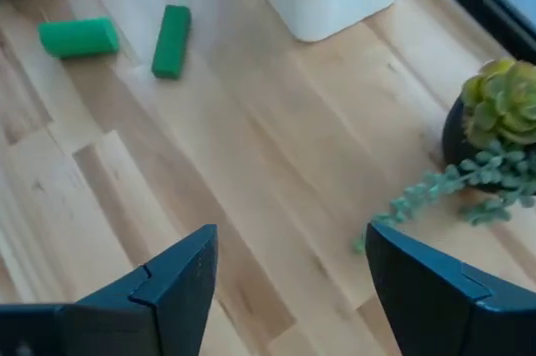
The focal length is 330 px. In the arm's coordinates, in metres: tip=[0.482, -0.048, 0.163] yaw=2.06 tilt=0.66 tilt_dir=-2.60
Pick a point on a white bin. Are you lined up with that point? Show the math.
White bin: at (315, 18)
Going straight down, the gripper lands at: (286, 261)
Error right in the image ≈ 0.029 m
Error up in the image ≈ 0.212 m
Image right, in the arm's axes = (cos(yaw), sin(yaw)) = (cos(2.06), sin(2.06)) = (-0.470, 0.883)
Image up, in the arm's axes = (-sin(yaw), cos(yaw)) = (-0.883, -0.470)
Move = error right × image right + error up × image up = 0.029 × (-0.470, 0.883) + 0.212 × (-0.883, -0.470) = (-0.201, -0.074) m
New position = tip + move = (0.482, -0.048) + (-0.201, -0.074) = (0.281, -0.122) m
Length of the move = √((-0.201)² + (-0.074)²) = 0.214 m
Lined up (within 0.02 m)? 0.214 ≥ 0.02, so no
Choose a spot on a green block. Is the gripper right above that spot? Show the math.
Green block: at (176, 18)
Going straight down, the gripper lands at: (286, 261)
Error right in the image ≈ -0.105 m
Error up in the image ≈ 0.231 m
Image right, in the arm's axes = (cos(yaw), sin(yaw)) = (cos(2.06), sin(2.06)) = (-0.470, 0.883)
Image up, in the arm's axes = (-sin(yaw), cos(yaw)) = (-0.883, -0.470)
Move = error right × image right + error up × image up = -0.105 × (-0.470, 0.883) + 0.231 × (-0.883, -0.470) = (-0.155, -0.201) m
New position = tip + move = (0.482, -0.048) + (-0.155, -0.201) = (0.327, -0.249) m
Length of the move = √((-0.155)² + (-0.201)²) = 0.254 m
Lined up (within 0.02 m)? 0.254 ≥ 0.02, so no
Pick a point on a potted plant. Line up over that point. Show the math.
Potted plant: at (511, 129)
Going straight down, the gripper lands at: (286, 261)
Error right in the image ≈ 0.159 m
Error up in the image ≈ 0.085 m
Image right, in the arm's axes = (cos(yaw), sin(yaw)) = (cos(2.06), sin(2.06)) = (-0.470, 0.883)
Image up, in the arm's axes = (-sin(yaw), cos(yaw)) = (-0.883, -0.470)
Move = error right × image right + error up × image up = 0.159 × (-0.470, 0.883) + 0.085 × (-0.883, -0.470) = (-0.150, 0.100) m
New position = tip + move = (0.482, -0.048) + (-0.150, 0.100) = (0.332, 0.052) m
Length of the move = √((-0.150)² + 0.100²) = 0.180 m
Already lined up (within 0.02 m)? 0.180 ≥ 0.02, so no
